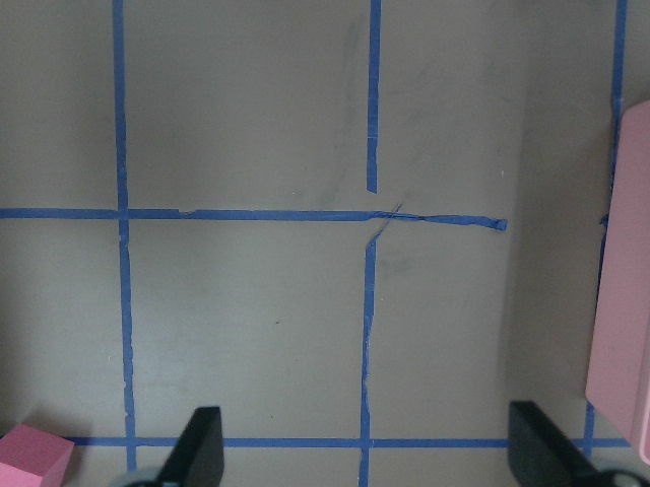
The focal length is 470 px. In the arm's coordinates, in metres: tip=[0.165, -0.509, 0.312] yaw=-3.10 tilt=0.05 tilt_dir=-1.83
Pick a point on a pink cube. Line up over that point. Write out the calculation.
Pink cube: at (35, 457)
Going straight down, the gripper lands at: (337, 286)
Error right in the image ≈ -0.293 m
Error up in the image ≈ -0.152 m
Image right, in the arm's axes = (cos(yaw), sin(yaw)) = (cos(-3.10), sin(-3.10)) = (-0.999, -0.042)
Image up, in the arm's axes = (-sin(yaw), cos(yaw)) = (0.042, -0.999)
Move = error right × image right + error up × image up = -0.293 × (-0.999, -0.042) + (-0.152) × (0.042, -0.999) = (0.286, 0.164) m
New position = tip + move = (0.165, -0.509) + (0.286, 0.164) = (0.451, -0.345) m
Length of the move = √(0.286² + 0.164²) = 0.330 m
Lined up before moving (within 0.02 m)? 0.330 ≥ 0.02, so no
